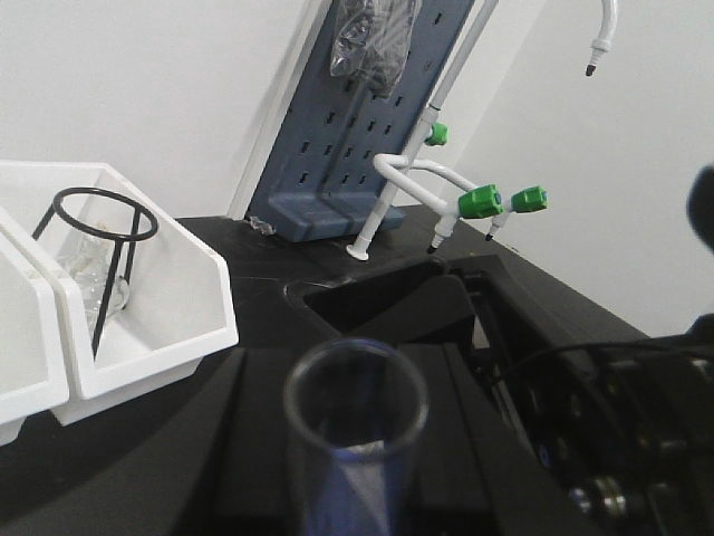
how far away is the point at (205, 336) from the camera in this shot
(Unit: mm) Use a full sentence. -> The point at (205, 336) is at a depth of 475 millimeters.
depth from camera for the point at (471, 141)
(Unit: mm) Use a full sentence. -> The point at (471, 141) has a depth from the camera of 1512 millimeters.
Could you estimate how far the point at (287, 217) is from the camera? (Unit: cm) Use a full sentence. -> The distance from the camera to the point at (287, 217) is 85.7 centimeters.
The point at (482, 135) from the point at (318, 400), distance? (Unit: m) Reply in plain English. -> Straight-line distance, the point at (482, 135) to the point at (318, 400): 1.498 meters.
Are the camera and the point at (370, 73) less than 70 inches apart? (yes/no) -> Yes.
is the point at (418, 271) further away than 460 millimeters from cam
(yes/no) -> Yes.
